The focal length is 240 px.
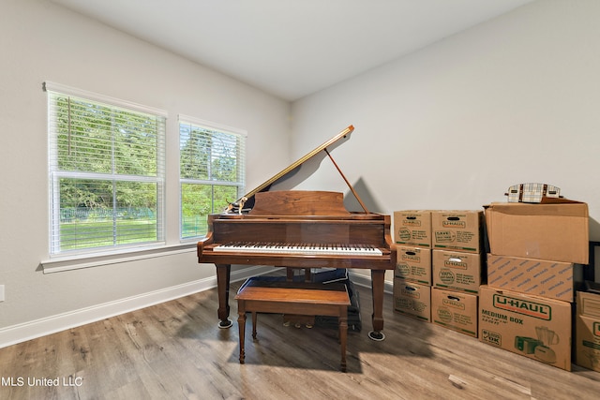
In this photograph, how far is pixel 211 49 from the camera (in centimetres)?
257

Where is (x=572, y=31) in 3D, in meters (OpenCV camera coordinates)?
(2.10, -1.30, 1.82)

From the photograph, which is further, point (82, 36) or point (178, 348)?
point (82, 36)

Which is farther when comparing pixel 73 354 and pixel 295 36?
pixel 295 36

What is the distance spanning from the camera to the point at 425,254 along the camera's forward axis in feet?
6.85

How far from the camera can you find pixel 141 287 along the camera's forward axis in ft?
7.84

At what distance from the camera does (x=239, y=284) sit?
9.94ft

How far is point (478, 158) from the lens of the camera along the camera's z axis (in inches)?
88.5

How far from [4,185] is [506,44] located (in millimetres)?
4249

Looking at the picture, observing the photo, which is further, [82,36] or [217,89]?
[217,89]

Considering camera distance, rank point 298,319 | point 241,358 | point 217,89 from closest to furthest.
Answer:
point 241,358 → point 298,319 → point 217,89

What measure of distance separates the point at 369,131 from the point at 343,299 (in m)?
2.23

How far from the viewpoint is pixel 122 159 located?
2.34 metres

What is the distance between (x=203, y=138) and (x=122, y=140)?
829 millimetres

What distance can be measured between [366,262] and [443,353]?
0.86 metres

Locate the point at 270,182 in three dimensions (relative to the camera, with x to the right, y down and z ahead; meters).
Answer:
(-0.26, -0.16, 2.10)

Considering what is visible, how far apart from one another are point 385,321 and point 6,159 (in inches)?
130

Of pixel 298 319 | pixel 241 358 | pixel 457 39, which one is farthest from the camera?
pixel 457 39

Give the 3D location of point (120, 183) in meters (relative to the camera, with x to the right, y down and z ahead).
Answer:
(-1.79, -0.17, 2.35)

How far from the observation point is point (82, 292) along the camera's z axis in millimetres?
2080

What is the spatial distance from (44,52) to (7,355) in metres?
2.29

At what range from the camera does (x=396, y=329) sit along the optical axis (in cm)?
197

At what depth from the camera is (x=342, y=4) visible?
6.55ft
